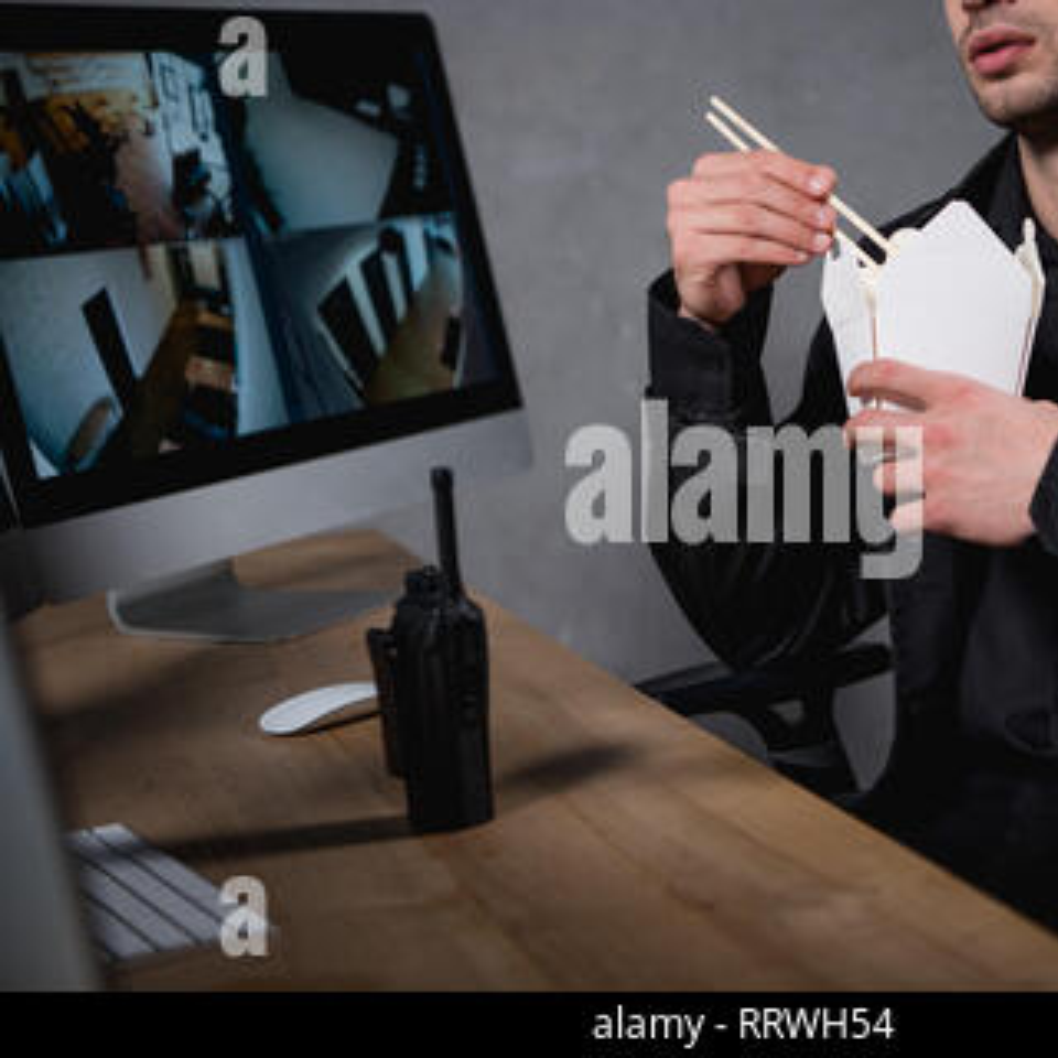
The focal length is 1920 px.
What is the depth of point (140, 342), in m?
1.193
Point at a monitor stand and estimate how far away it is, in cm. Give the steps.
Pixel: (229, 606)
Endpoints: (110, 606), (391, 600)
Size in the image = sqrt((391 - 110)^2 + (606 - 600)^2) = 281 px
Physical size: about 20.1 cm
Distance = focal length * physical size / size in the image = 1920 * 20.1 / 281 = 137.3 cm
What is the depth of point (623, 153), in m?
1.686
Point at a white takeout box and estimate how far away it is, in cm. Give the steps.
Pixel: (940, 302)
Endpoints: (824, 305), (1043, 295)
Size in the image = sqrt((1043 - 824)^2 + (305 - 295)^2) = 219 px
Physical size: about 12.5 cm
Distance = focal length * physical size / size in the image = 1920 * 12.5 / 219 = 109.6 cm
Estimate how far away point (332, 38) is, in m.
1.332
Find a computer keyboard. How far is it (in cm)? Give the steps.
Pixel: (143, 897)
Endpoints: (67, 838), (216, 943)
Size in the image = sqrt((216 - 67)^2 + (943 - 838)^2) = 182 px
Physical size: about 9.1 cm
Distance = focal length * physical size / size in the image = 1920 * 9.1 / 182 = 96.0 cm
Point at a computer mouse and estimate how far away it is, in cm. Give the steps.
Pixel: (319, 709)
Endpoints: (259, 725), (375, 695)
Size in the image = sqrt((375 - 259)^2 + (725 - 695)^2) = 120 px
Physical size: about 7.2 cm
Distance = focal length * physical size / size in the image = 1920 * 7.2 / 120 = 115.2 cm
